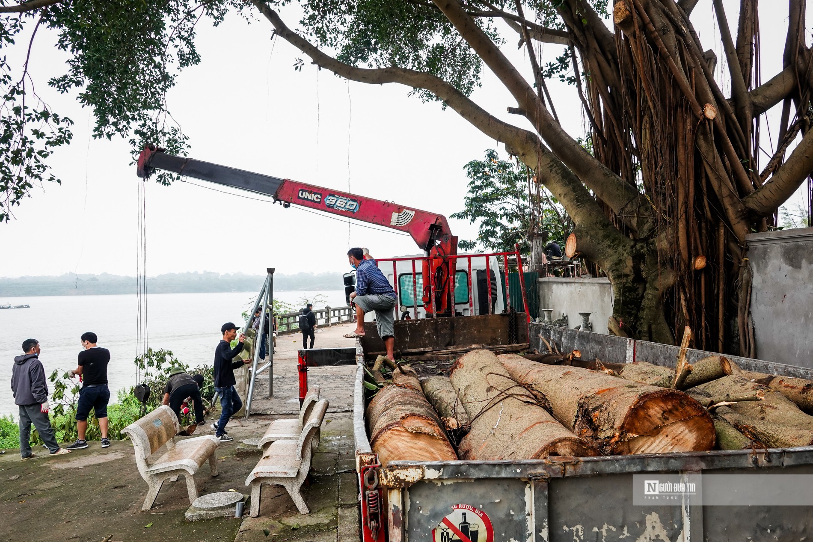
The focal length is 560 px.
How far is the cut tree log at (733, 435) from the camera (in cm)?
246.9
